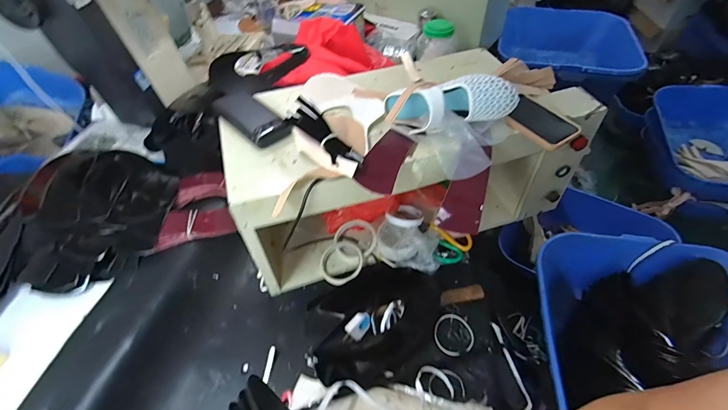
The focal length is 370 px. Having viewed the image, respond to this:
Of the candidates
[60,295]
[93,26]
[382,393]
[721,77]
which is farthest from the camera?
[721,77]

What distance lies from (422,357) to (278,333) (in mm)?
272

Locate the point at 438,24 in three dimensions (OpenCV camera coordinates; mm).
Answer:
(228, -553, 1128)

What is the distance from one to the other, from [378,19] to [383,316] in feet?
3.77

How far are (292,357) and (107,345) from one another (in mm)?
315

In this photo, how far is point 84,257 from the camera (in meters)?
0.69

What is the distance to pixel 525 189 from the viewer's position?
2.640 ft

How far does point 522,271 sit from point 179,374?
3.944ft

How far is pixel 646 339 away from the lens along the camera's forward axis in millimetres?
774

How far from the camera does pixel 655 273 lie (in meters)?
0.91

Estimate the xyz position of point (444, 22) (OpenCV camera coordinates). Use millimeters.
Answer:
(244, -553, 1112)

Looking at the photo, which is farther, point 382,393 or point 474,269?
point 474,269

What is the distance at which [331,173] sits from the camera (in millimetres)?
573

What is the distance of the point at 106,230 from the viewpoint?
0.72m

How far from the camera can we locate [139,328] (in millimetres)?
647

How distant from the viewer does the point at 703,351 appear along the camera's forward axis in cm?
83.9

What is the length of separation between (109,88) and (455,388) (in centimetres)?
104.8

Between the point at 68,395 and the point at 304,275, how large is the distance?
0.42 m

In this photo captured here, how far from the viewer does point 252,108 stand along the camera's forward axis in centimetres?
69.3

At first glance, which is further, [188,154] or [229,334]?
[188,154]

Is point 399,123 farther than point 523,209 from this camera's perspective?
No

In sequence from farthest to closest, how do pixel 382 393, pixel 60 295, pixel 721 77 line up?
pixel 721 77 → pixel 60 295 → pixel 382 393

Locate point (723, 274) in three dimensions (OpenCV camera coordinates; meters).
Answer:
(0.857, 0.166, 0.873)
